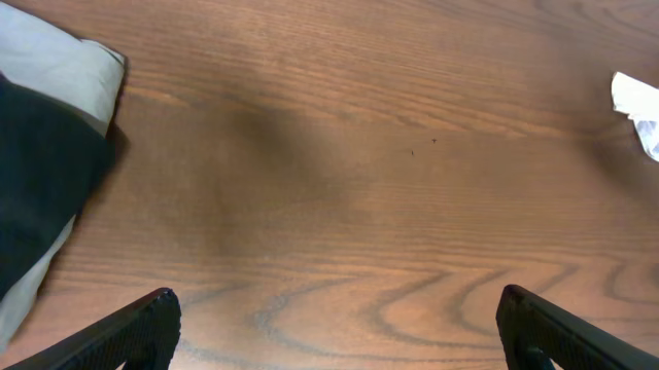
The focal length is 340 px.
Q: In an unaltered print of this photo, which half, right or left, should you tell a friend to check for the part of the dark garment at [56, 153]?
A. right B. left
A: B
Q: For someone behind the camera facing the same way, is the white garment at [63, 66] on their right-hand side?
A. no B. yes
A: A
